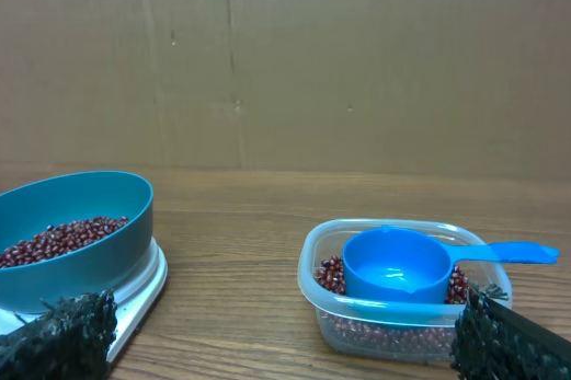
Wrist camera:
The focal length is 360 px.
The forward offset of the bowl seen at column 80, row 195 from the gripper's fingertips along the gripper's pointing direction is 28 cm.
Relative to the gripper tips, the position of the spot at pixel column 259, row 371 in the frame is lower.
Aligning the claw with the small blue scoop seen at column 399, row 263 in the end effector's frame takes 10 cm right and 13 cm down.
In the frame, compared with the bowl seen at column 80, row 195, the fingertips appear lower.
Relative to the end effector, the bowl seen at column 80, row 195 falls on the left.
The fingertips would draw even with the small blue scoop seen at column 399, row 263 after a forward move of 19 cm.
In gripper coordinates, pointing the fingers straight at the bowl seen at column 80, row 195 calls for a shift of 24 cm left and 11 cm down.
